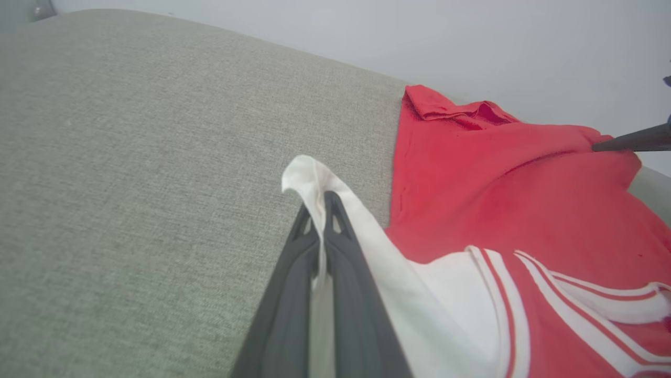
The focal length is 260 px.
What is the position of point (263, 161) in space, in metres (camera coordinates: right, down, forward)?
(-0.051, -0.012, 0.183)

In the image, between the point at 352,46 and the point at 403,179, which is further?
the point at 352,46

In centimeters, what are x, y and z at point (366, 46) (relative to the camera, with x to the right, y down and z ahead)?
(6.2, -26.3, 50.9)

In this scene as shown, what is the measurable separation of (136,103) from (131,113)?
0.013m

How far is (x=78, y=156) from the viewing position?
0.503 ft

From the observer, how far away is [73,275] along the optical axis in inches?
4.47

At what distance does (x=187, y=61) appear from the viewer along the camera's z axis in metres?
0.256

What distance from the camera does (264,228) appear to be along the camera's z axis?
0.151 metres

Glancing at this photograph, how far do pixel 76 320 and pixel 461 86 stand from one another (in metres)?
0.641

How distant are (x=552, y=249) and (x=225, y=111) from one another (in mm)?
280

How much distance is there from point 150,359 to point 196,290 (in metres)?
0.032

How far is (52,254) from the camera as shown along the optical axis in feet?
0.382

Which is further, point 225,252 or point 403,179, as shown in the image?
point 403,179

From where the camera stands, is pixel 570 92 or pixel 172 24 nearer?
pixel 172 24

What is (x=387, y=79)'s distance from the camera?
358 millimetres

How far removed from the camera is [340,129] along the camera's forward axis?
0.760 ft

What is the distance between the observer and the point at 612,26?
437mm

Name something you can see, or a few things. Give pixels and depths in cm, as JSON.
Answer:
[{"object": "pale wall", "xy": [419, 37], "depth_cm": 48.8}]
